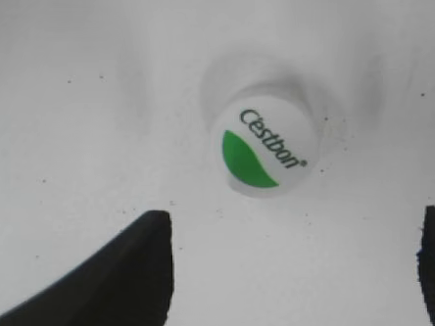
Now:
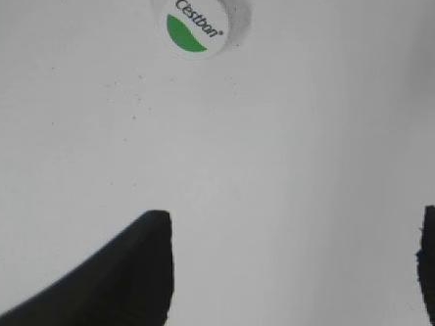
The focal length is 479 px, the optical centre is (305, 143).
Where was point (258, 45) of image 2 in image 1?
[353, 173]
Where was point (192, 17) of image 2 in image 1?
[263, 137]
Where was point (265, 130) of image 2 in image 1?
[349, 290]
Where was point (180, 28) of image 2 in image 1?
[244, 155]
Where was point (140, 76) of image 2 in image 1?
[173, 205]
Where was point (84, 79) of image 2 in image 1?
[91, 203]
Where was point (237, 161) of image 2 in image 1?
out of view
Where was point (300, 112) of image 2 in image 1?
[404, 269]
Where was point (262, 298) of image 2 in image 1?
out of view
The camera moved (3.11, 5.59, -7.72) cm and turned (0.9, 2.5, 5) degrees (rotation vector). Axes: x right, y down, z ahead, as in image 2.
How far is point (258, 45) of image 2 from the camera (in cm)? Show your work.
In image 1: (353, 173)
Lens distortion: small
Without the rotation = (353, 173) rotated by (-0.9, -2.5, -5) degrees = (335, 177)
Parallax in y = 177 - 45 = 132 px
Pixels from centre = 177 - 143 = 34 px
Depth = (focal length * move down - pixels from centre * move ahead) / parallax = (479 * 5.59 - 34 * (-7.72)) / 132 = (2677.61 - (-262.48)) / 132 = 2940.09 / 132 = 22.3 cm
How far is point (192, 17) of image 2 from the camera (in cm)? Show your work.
In image 1: (263, 137)
Lens distortion: small
Without the rotation = (263, 137) rotated by (-0.9, -2.5, -5) degrees = (242, 149)
Parallax in y = 149 - 17 = 132 px
Pixels from centre = 149 - 143 = 6 px
Depth = (focal length * move down - pixels from centre * move ahead) / parallax = (479 * 5.59 - 6 * (-7.72)) / 132 = (2677.61 - (-46.32)) / 132 = 2723.93 / 132 = 20.6 cm
